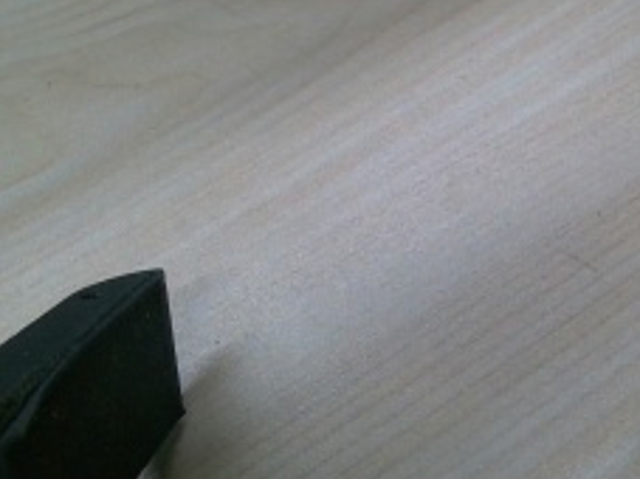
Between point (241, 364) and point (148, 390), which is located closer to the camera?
point (148, 390)

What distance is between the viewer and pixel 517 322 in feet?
0.326

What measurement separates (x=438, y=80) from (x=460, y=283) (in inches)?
1.81

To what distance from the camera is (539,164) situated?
0.113 meters

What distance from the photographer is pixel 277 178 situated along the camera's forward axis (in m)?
0.119

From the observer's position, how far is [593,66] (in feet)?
0.401

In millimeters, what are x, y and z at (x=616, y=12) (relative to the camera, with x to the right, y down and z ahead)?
(65, -51, 128)

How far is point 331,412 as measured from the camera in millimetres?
97

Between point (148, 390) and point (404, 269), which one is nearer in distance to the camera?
point (148, 390)

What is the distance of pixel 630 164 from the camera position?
0.362ft

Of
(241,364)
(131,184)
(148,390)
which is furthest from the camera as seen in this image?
(131,184)

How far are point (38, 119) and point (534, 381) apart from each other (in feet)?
0.360

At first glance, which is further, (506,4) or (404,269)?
(506,4)

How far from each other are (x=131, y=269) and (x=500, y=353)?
0.218ft

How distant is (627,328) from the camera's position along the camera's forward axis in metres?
0.096

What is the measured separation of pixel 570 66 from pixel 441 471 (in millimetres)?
86

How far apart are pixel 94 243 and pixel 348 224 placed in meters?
0.046

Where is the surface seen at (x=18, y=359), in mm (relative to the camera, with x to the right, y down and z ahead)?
(-30, 12, 67)

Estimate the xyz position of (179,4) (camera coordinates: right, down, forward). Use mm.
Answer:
(-31, -53, 145)

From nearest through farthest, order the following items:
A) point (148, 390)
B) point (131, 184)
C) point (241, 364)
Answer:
point (148, 390) → point (241, 364) → point (131, 184)

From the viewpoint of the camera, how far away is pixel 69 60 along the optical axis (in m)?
0.140

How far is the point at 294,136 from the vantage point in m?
0.123

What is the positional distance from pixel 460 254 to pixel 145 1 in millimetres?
94
